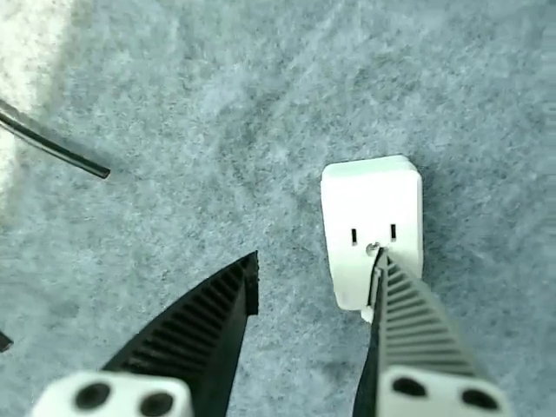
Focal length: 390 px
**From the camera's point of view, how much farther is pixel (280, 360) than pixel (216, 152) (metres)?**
0.032 meters

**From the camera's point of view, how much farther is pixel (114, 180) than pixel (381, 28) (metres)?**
0.023 meters

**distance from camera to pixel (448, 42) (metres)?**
0.127 meters

